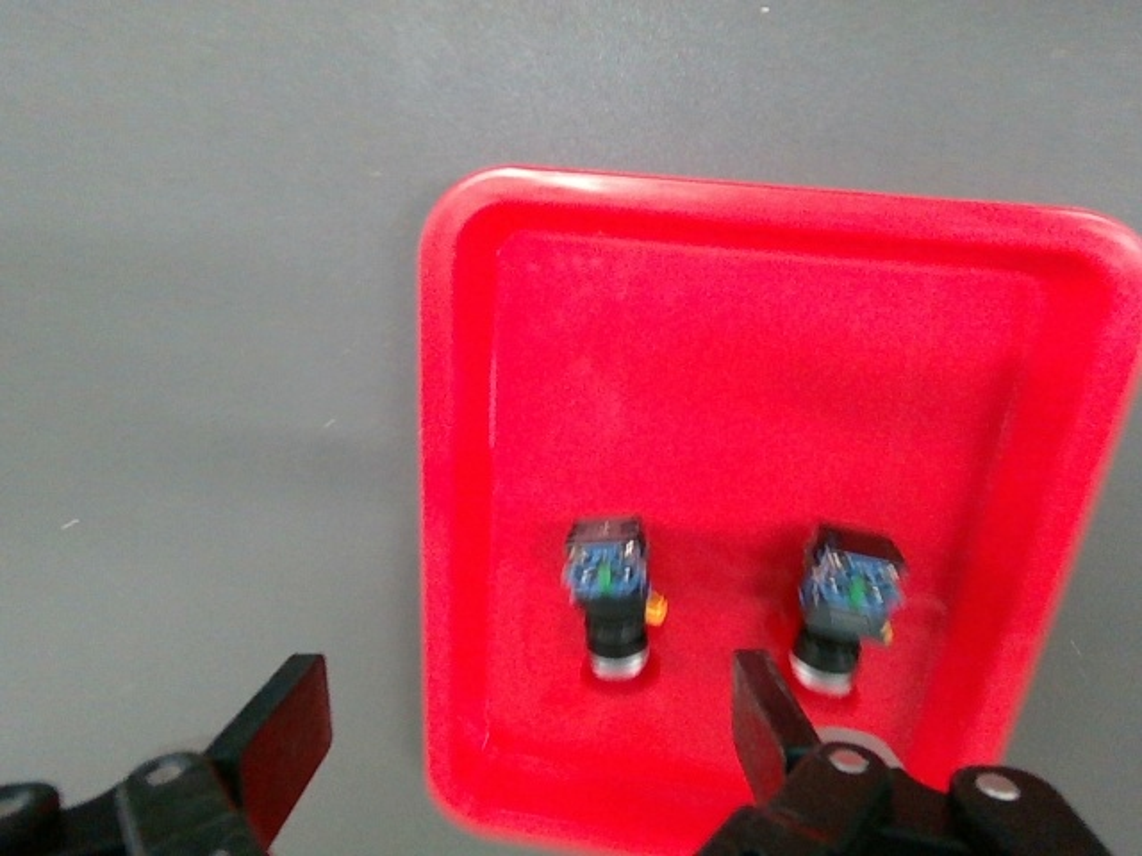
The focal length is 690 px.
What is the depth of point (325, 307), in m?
0.31
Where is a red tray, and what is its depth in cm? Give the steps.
Position in the image: (714, 357)
Edges: (422, 502), (1078, 541)
Apparent size = sqrt((1078 - 422)**2 + (541 - 502)**2) = 657 px
True size ~ 26.7 cm
Depth = focal length * true size / apparent size = 690 * 26.7 / 657 = 28.0 cm
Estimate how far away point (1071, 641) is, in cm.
31.0
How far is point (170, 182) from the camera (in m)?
0.30
